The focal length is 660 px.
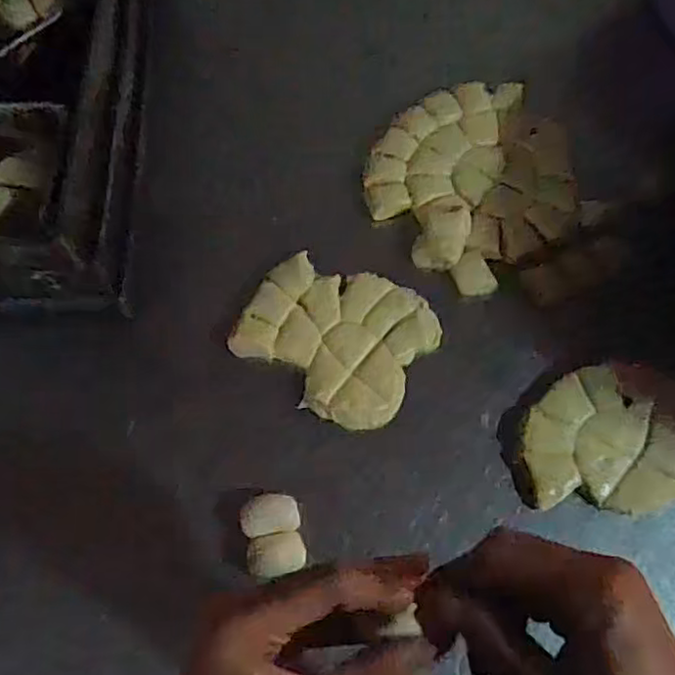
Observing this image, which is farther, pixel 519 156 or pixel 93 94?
pixel 519 156

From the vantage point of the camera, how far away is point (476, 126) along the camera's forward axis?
62.3cm

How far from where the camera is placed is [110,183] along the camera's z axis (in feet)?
1.567

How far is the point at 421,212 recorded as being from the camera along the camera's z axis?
59.0 cm

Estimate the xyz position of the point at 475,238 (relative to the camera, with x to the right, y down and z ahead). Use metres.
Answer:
(0.122, -0.088, 0.584)

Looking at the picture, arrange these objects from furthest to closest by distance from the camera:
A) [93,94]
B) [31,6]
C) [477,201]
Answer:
1. [477,201]
2. [31,6]
3. [93,94]

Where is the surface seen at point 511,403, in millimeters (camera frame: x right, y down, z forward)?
(145, 55, 550)

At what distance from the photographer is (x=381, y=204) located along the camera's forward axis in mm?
597

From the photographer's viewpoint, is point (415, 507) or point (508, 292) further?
point (508, 292)

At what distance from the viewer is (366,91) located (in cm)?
67.0

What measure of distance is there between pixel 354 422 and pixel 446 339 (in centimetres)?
11.0

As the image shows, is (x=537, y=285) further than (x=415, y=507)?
Yes

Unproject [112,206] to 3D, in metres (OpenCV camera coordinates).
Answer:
(-0.165, -0.096, 0.485)

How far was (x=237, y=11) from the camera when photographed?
62.1 centimetres

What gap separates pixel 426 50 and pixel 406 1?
0.049m

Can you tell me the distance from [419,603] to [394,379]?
262 mm

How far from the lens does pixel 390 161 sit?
61.4cm

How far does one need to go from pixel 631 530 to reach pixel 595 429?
0.268 feet

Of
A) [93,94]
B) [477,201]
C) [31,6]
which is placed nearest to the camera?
[93,94]

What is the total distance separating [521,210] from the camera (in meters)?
0.599

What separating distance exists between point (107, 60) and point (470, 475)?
42.1 cm

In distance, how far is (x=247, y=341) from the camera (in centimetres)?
54.9

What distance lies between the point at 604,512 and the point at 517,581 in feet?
0.912
